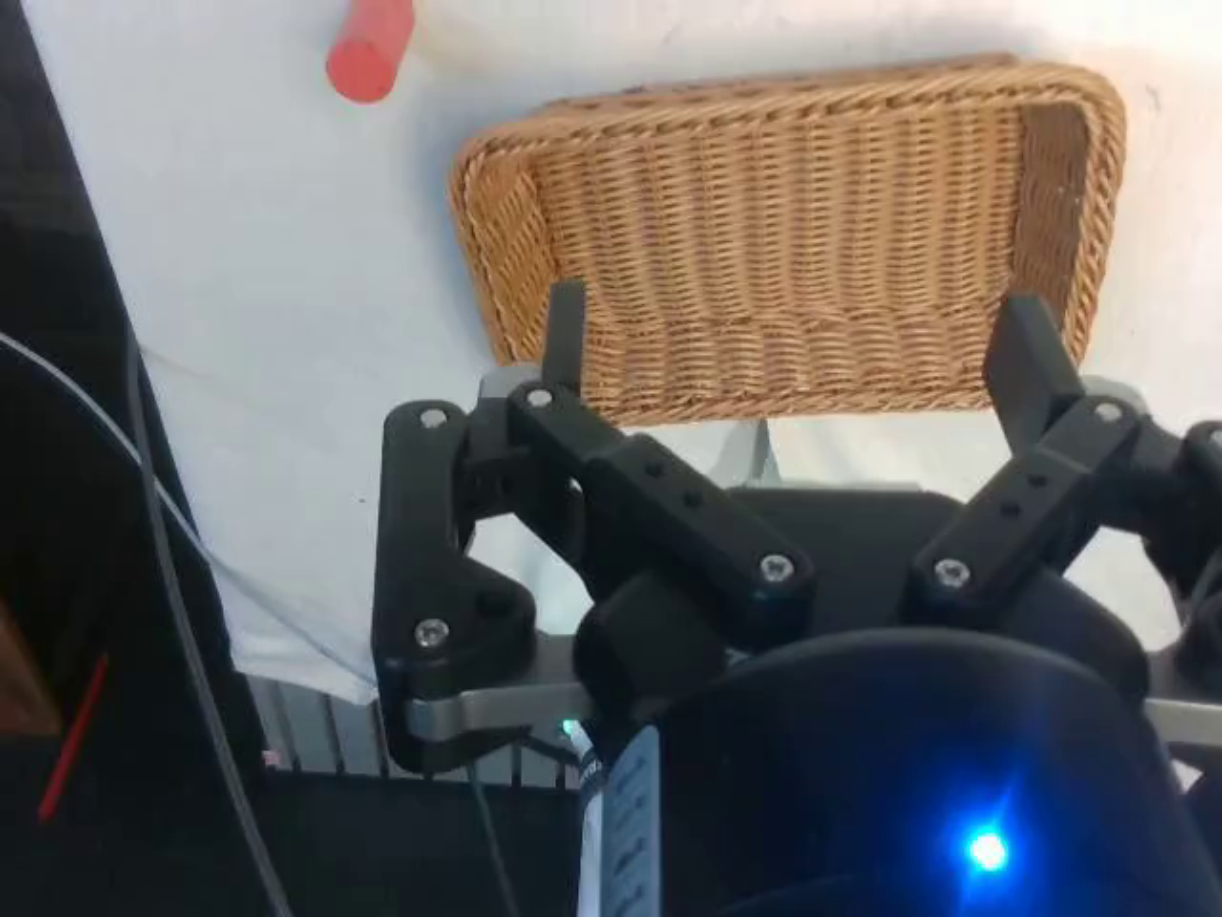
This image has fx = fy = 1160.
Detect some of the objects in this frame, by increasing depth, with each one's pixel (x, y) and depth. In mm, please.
- red cylinder: [363, 62]; 489 mm
- brown wicker basket: [852, 241]; 604 mm

